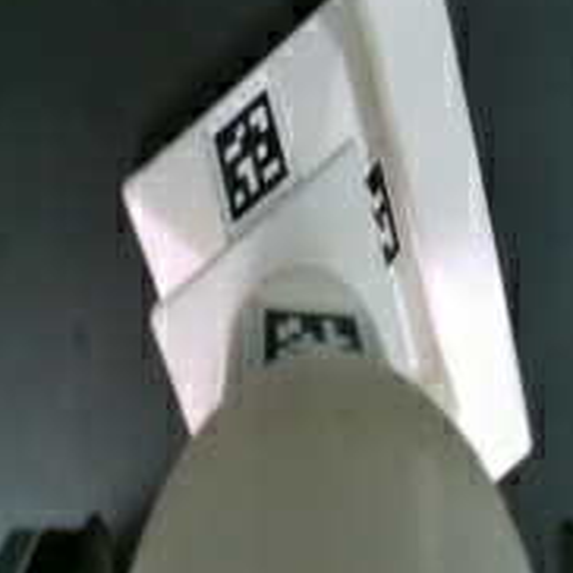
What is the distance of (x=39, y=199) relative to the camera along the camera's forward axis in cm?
18.0

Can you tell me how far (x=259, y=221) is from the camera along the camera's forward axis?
122mm

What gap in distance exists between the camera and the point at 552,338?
0.20 metres

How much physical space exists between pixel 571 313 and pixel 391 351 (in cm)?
11.1

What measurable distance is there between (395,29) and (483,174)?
0.06 m

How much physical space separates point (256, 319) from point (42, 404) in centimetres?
12.5

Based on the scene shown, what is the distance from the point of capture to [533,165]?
0.19 meters

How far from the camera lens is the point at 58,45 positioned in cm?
17.2

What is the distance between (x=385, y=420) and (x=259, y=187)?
0.336ft

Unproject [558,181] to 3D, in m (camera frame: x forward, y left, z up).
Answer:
(0.187, -0.103, 0.022)

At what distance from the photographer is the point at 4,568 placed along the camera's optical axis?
7.5cm

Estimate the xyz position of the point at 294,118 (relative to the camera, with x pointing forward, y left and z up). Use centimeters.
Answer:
(16.1, -0.3, 3.1)

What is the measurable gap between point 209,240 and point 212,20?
0.145 feet

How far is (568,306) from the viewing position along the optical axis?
196 millimetres

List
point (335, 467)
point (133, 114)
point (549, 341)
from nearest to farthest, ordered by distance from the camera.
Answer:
point (335, 467), point (133, 114), point (549, 341)

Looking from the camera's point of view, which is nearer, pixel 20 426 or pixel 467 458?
pixel 467 458

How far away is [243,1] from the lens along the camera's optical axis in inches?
6.76

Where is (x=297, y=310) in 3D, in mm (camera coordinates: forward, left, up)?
(111, -2, -3)

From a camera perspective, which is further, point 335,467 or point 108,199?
point 108,199

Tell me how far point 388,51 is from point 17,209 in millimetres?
132

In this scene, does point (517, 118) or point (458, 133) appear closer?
point (458, 133)

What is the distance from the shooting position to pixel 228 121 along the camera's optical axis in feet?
0.55

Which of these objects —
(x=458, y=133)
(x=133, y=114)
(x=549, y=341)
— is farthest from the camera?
(x=549, y=341)
